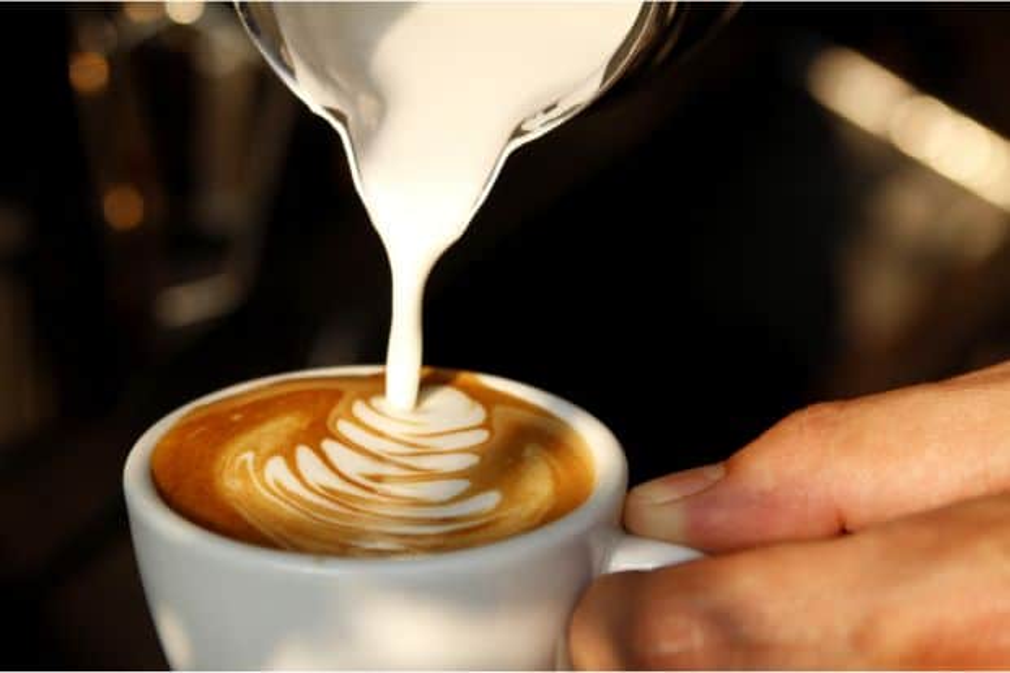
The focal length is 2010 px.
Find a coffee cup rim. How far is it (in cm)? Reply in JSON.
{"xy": [440, 561], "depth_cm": 37.0}
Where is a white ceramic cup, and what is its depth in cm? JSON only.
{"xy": [383, 592], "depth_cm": 36.9}
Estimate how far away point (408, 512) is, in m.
0.400
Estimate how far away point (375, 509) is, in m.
0.401
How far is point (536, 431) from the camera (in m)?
0.441
